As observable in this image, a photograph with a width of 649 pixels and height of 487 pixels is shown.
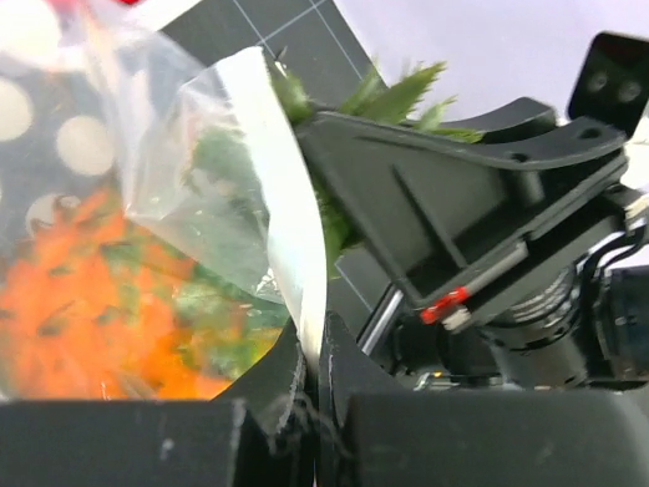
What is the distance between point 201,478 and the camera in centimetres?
3.0

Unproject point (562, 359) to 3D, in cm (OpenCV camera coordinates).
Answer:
(11.8, 5.8, 23.9)

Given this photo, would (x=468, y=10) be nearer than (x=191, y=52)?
No

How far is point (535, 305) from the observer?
21.8cm

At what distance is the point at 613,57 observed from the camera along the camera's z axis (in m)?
0.212

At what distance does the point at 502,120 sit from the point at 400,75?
46.2 cm

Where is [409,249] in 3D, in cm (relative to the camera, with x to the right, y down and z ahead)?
(3.1, 0.2, 18.2)

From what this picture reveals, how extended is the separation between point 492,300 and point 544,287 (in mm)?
37

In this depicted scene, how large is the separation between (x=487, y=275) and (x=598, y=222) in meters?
0.046

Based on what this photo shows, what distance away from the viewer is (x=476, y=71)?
2.000 feet

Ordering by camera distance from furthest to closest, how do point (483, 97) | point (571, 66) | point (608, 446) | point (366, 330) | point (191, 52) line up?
point (483, 97) → point (571, 66) → point (366, 330) → point (191, 52) → point (608, 446)

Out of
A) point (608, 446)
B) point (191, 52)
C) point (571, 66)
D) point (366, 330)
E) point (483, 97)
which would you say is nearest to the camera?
point (608, 446)

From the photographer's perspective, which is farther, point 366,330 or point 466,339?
point 366,330

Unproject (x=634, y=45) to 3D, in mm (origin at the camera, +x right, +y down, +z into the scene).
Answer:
(130, -83, 204)

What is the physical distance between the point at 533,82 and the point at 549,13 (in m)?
0.080

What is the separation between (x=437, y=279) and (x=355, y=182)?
0.050 metres

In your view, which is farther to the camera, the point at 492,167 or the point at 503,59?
the point at 503,59

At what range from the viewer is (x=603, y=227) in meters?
0.186

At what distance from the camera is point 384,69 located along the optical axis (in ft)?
2.064

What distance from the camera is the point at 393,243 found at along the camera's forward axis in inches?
7.03

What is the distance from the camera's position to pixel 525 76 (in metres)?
0.586

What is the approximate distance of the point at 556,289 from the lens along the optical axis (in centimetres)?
21.4

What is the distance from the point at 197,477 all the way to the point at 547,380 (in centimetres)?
25.6
